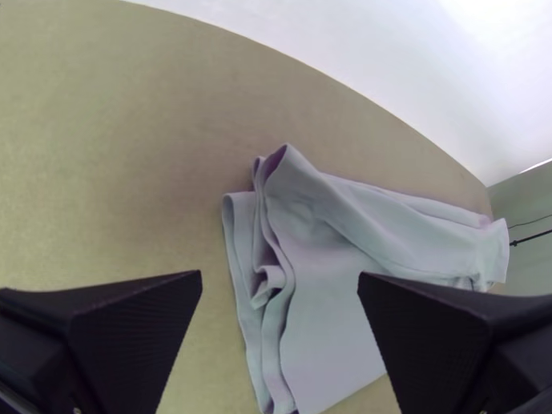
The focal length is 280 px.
### How far does the camera sit from the spot at [335, 4]?
I'd say 10 in.

### How far does the camera sit from the spot at [264, 159]?
I'd say 8 in.

### How far does the camera sit from the spot at [350, 223]?
I'd say 9 in.

### How far does the camera sit from the spot at [259, 326]?
I'd say 7 in.

### How far does the camera sit from the spot at [80, 42]?
I'd say 6 in.

### How far does the camera sit from the spot at [306, 146]?
I'd say 10 in.

### Please estimate how far the spot at [335, 4] lies from the spot at [264, 159].
They're about 8 in apart.

